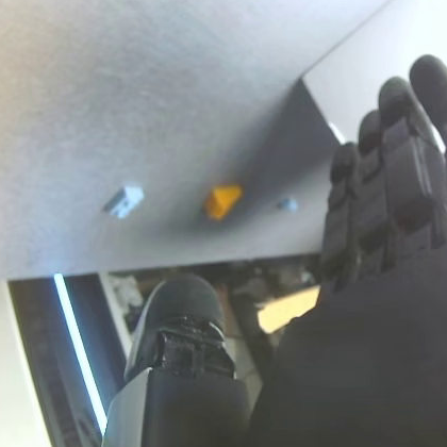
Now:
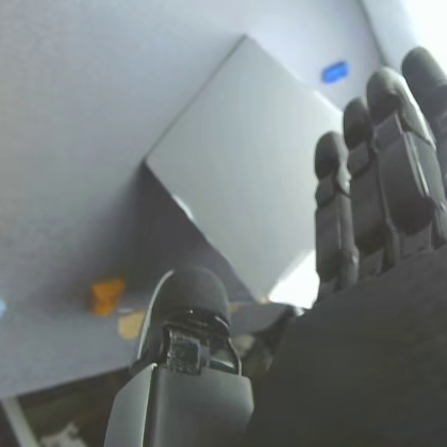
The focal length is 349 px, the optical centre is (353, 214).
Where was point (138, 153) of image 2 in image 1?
[298, 69]
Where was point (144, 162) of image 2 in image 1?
[301, 78]
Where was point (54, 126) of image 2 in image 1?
[239, 23]
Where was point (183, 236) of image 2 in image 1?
[301, 159]
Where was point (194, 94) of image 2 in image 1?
[373, 11]
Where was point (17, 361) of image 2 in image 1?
[135, 243]
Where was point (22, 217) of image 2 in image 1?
[181, 114]
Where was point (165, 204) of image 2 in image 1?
[299, 126]
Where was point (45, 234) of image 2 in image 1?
[194, 135]
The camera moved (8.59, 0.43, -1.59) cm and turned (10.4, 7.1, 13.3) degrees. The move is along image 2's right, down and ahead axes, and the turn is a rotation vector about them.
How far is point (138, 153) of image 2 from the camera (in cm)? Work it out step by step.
Same point in image 1: (298, 69)
Lens distortion: small
Corrected for the turn = (298, 69) rotated by (-10.4, -7.1, -13.3) degrees = (233, 156)
Disparity in x = 233 − 138 = 95 px
Pixels from centre = 233 − 353 = -120 px
Depth = (focal length × move right − pixels from centre × move ahead) ÷ disparity = (349 × 8.59 − (-120) × (-1.59)) ÷ 95 = (2997.91 − 190.8) ÷ 95 = 2807.11 ÷ 95 = 29.5 cm
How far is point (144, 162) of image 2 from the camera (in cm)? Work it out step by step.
Same point in image 1: (301, 78)
Lens distortion: small
Corrected for the turn = (301, 78) rotated by (-10.4, -7.1, -13.3) degrees = (237, 163)
Disparity in x = 237 − 144 = 93 px
Pixels from centre = 237 − 353 = -116 px
Depth = (focal length × move right − pixels from centre × move ahead) ÷ disparity = (349 × 8.59 − (-116) × (-1.59)) ÷ 93 = (2997.91 − 184.44) ÷ 93 = 2813.47 ÷ 93 = 30.3 cm
